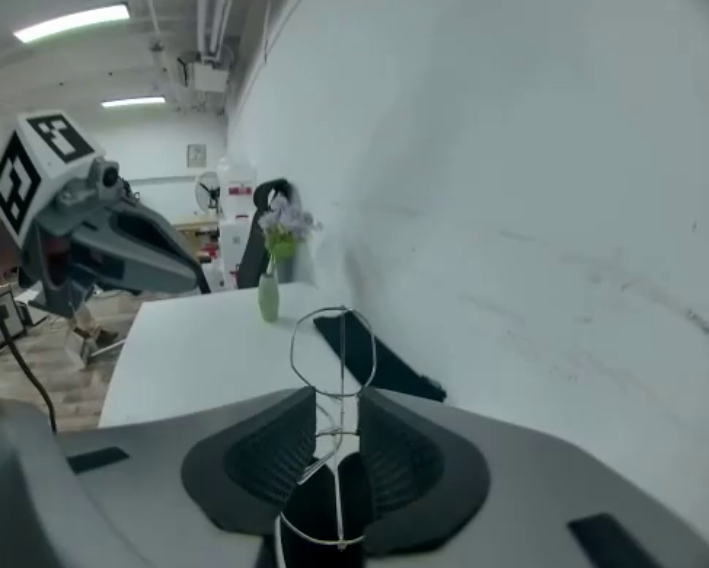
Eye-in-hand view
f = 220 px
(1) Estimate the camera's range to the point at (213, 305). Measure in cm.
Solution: Approx. 58.9 centimetres
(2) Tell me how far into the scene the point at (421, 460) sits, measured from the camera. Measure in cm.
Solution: Approx. 6.2 centimetres
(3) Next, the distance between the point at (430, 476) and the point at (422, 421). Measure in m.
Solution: Approx. 0.020 metres
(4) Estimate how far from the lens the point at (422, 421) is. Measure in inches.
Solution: Approx. 2.8 inches
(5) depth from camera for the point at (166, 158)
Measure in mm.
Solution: Approx. 3158 millimetres
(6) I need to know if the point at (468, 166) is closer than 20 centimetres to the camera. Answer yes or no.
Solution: No
